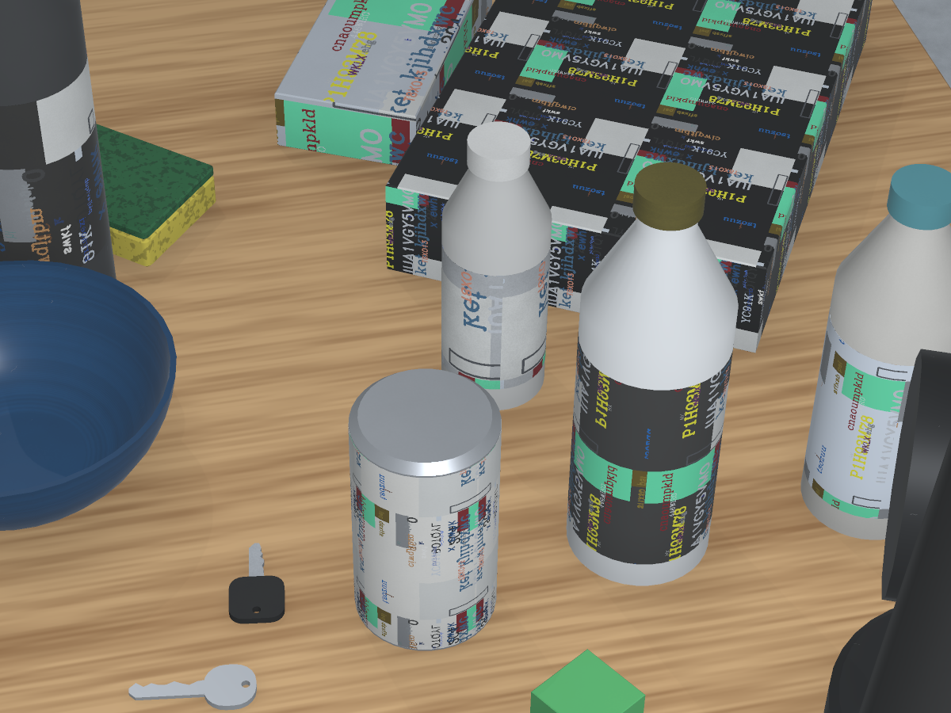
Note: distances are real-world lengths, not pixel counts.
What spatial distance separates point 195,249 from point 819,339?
1.133ft

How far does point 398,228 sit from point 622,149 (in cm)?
12.9

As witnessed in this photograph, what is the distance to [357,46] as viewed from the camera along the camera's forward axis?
127.7 centimetres

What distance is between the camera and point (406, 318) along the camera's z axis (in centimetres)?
115.7

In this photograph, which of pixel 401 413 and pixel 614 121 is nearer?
pixel 401 413

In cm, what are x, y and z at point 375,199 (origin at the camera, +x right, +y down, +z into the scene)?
(-5.7, -9.0, 123.1)

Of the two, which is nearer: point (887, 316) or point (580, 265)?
point (887, 316)

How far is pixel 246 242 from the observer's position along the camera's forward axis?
47.29 inches

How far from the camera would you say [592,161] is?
1163 mm

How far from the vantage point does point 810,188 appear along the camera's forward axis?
1.225m

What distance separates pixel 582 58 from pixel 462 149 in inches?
4.35

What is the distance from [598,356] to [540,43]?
14.03 inches

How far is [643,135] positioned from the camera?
1.180 m

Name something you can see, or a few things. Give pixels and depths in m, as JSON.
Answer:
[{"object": "key", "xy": [213, 688], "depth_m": 0.967}]

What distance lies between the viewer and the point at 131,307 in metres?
1.076

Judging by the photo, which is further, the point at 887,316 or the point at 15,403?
the point at 15,403

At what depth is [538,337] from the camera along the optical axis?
1.086 metres

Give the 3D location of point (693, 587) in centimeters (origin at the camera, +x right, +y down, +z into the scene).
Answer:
(10.3, 10.9, 101.9)
